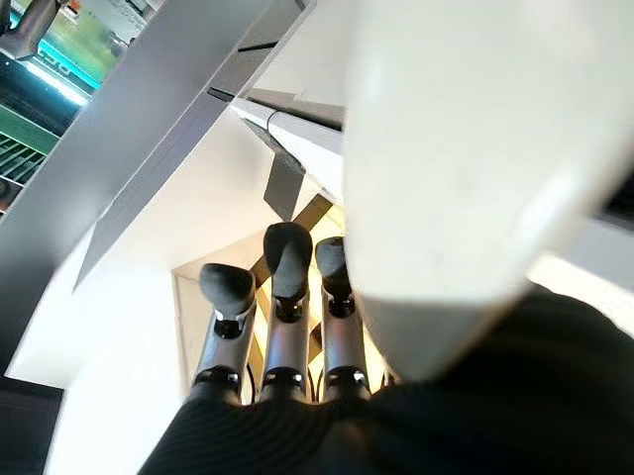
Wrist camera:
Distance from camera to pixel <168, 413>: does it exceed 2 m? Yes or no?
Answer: no
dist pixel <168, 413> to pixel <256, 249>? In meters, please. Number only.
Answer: 0.710
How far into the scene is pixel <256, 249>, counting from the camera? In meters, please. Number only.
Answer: 1.347
